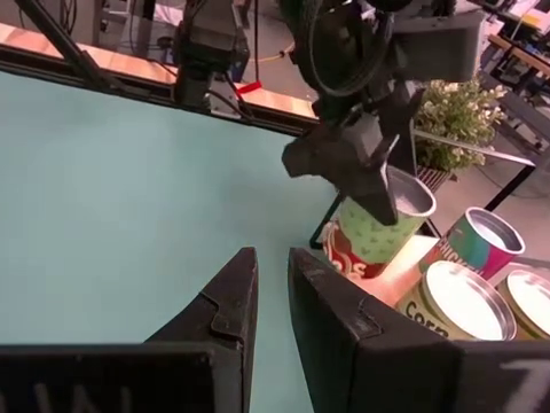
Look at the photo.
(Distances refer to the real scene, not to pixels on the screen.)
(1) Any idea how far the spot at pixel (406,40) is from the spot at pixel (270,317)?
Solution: 26.3cm
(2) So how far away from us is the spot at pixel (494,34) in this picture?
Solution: 355.9cm
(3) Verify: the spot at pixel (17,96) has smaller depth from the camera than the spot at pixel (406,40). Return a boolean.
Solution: false
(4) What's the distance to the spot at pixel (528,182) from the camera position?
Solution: 299.6cm
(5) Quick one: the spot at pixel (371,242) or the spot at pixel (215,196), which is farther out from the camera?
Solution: the spot at pixel (215,196)
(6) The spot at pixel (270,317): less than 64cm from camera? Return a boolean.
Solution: true
